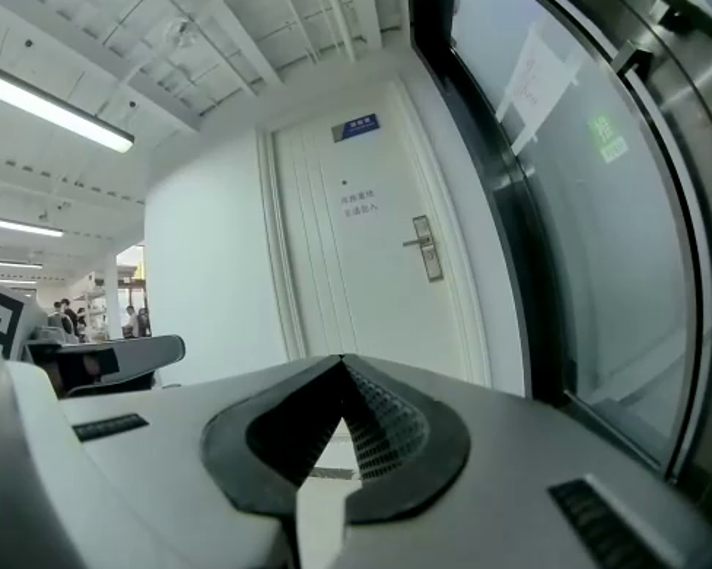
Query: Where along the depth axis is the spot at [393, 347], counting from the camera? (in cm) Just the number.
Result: 114.2
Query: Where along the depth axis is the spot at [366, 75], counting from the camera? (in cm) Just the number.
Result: 103.5
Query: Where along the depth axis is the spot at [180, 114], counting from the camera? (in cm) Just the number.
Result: 115.4
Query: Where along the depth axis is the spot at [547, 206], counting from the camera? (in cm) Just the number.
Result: 68.6
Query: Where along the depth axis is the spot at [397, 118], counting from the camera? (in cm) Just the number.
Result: 103.8
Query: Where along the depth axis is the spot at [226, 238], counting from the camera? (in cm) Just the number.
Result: 128.4
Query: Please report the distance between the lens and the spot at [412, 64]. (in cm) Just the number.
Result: 96.9
